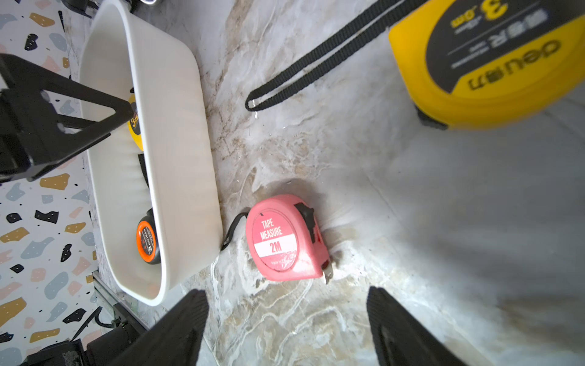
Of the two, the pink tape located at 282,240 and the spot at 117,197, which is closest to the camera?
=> pink tape located at 282,240
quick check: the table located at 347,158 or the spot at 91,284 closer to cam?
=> table located at 347,158
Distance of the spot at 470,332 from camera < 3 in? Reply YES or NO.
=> NO
